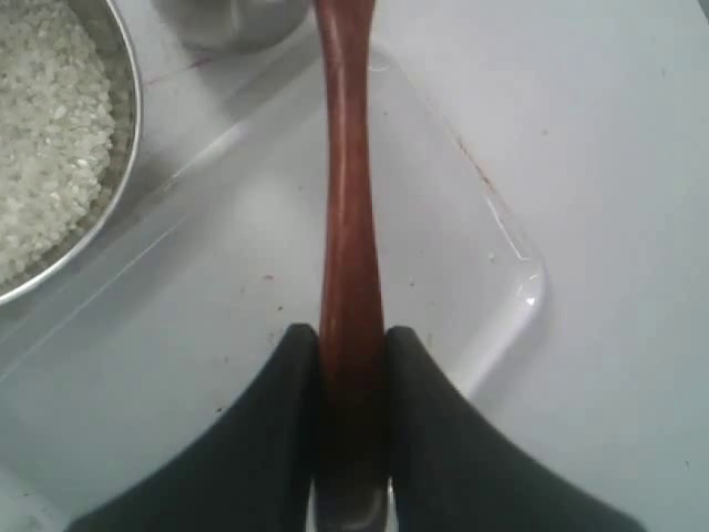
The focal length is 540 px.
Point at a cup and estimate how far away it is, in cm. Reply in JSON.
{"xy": [234, 22], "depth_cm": 22.2}
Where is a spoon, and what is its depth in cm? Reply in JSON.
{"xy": [346, 200], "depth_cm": 10.7}
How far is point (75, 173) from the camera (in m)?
0.196
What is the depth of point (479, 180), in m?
0.330
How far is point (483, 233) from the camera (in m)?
0.329
